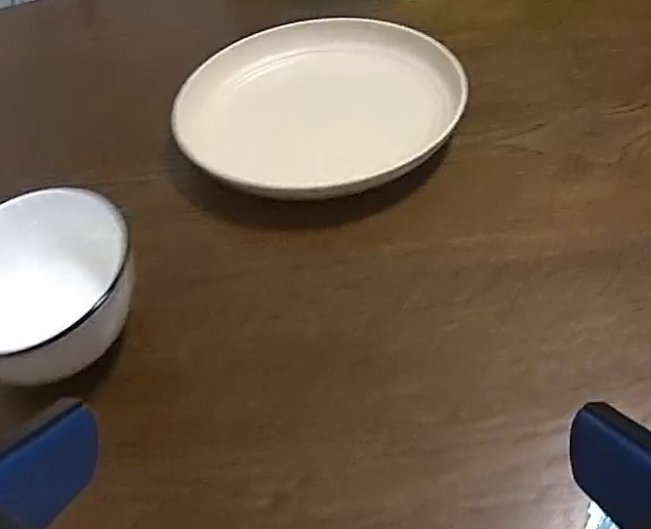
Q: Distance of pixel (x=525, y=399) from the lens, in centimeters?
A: Roughly 33.1 centimeters
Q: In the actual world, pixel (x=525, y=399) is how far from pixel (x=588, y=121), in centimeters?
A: Roughly 22.3 centimeters
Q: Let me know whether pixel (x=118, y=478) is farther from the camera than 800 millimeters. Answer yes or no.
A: No
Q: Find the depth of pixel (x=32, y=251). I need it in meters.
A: Roughly 0.387 meters
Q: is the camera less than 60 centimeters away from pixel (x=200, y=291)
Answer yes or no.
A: Yes
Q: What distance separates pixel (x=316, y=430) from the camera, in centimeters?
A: Roughly 33.4 centimeters
